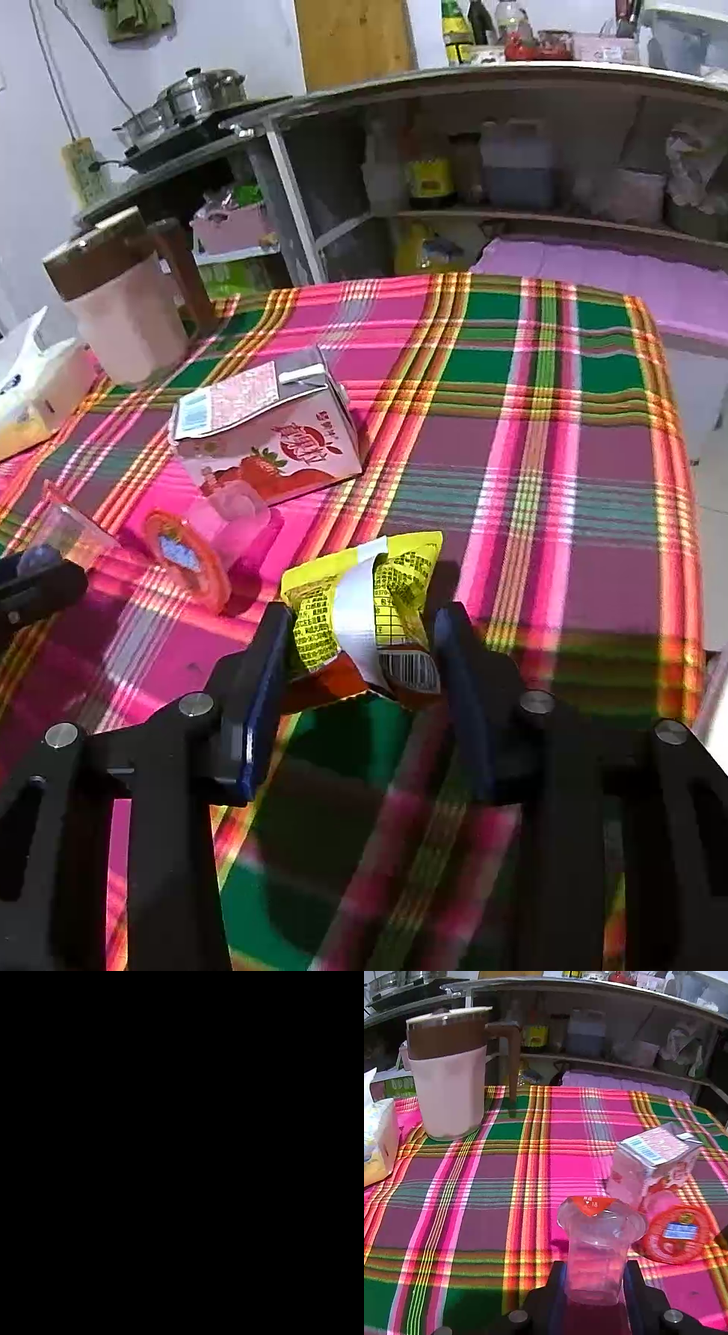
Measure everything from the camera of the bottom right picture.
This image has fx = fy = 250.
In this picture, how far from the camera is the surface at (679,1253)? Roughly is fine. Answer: 14cm
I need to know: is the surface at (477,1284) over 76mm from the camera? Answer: yes
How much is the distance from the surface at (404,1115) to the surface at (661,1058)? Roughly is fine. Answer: 104cm
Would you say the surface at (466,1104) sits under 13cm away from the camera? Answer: no
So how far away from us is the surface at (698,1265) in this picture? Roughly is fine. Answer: 14cm
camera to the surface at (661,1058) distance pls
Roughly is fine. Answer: 99cm
